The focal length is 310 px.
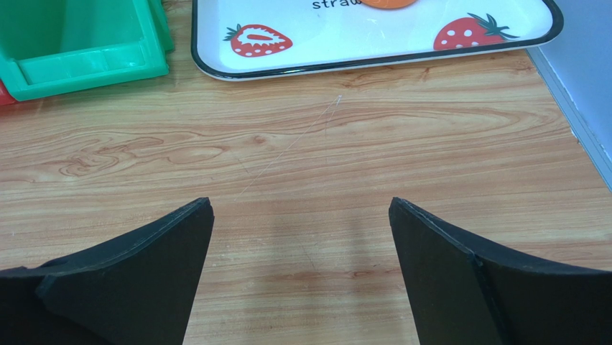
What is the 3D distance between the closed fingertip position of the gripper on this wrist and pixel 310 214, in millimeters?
77

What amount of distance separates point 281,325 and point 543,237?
0.618 feet

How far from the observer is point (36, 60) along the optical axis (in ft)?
0.776

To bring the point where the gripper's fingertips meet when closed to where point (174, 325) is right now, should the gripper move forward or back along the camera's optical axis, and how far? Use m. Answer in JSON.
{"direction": "back", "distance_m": 0.042}

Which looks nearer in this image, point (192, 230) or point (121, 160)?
point (192, 230)

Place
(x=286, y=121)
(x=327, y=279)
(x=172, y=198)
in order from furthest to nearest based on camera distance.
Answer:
(x=286, y=121) → (x=172, y=198) → (x=327, y=279)

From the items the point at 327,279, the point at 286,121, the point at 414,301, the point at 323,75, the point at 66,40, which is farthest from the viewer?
the point at 66,40

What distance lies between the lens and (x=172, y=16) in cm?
32.8

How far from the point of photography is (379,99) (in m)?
0.271

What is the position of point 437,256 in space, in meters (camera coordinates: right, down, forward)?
(0.043, 0.028, 0.098)

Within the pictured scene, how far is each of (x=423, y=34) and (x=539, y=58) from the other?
0.109m

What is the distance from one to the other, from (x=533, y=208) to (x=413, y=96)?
12.6cm

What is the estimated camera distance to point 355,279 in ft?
0.666

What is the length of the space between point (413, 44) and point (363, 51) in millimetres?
49

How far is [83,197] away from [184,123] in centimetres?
9.5

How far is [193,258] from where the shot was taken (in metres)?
0.124

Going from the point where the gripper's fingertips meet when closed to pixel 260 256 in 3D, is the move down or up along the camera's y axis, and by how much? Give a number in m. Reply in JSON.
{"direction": "down", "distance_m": 0.041}

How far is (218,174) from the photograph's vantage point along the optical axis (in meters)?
0.241

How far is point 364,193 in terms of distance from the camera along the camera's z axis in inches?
9.07

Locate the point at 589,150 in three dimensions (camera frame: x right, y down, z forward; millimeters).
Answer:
(228, -16, 243)

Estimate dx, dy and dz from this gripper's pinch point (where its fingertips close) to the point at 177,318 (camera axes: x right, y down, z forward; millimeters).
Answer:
(-44, 35, -40)

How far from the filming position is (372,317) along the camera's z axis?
19.2 cm

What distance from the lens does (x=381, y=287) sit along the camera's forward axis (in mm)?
200

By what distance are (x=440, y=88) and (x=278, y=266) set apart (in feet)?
0.683

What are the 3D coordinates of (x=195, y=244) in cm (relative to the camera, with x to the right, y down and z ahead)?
(-4.4, 3.1, 12.7)

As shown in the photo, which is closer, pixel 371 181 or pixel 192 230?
pixel 192 230

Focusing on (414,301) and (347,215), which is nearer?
(414,301)
